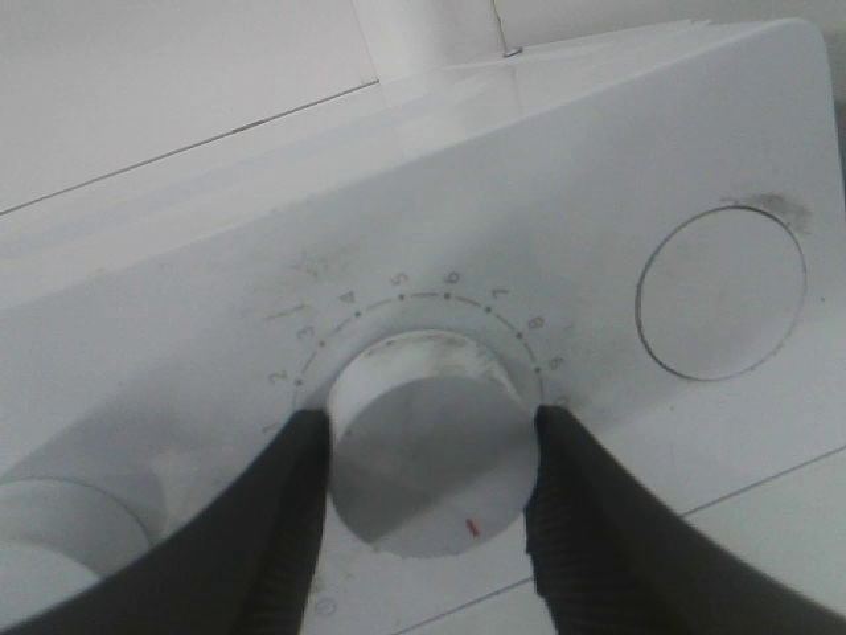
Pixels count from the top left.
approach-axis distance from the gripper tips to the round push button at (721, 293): 2.0 centimeters.
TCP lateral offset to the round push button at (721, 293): 5.9 centimeters to the right.
